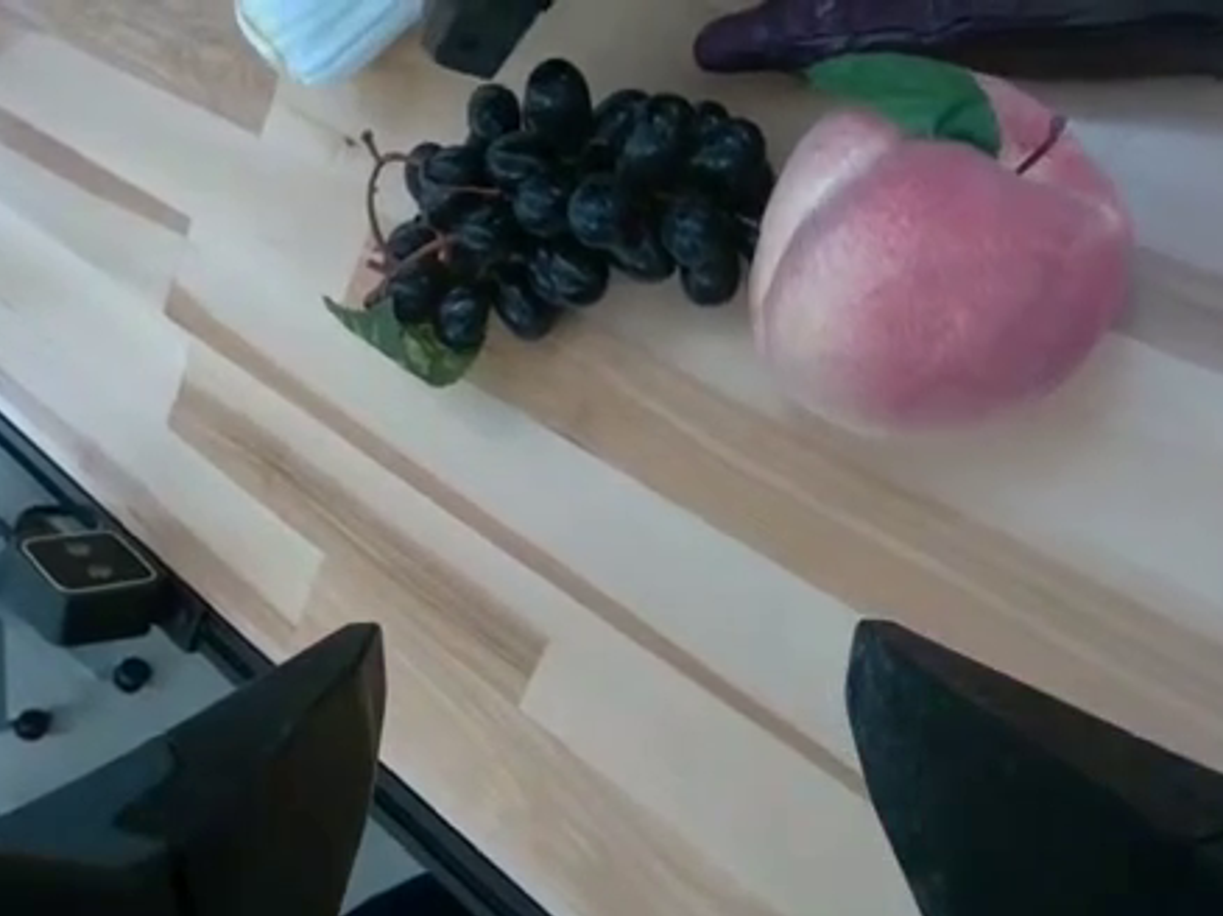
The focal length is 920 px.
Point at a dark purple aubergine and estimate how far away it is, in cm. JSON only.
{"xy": [1006, 46], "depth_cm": 21.0}
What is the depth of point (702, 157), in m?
0.235
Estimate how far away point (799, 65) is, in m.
0.240
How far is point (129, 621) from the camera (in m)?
0.389
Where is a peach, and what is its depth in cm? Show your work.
Position in the image: (936, 280)
Edges: (906, 139), (978, 420)
Size in pixels = sqrt((978 - 906)**2 + (420 - 139)**2) = 290 px
Actual size ~ 6.0 cm
Distance from the camera = focal length * actual size / size in pixels = 920 * 6.0 / 290 = 19.0 cm
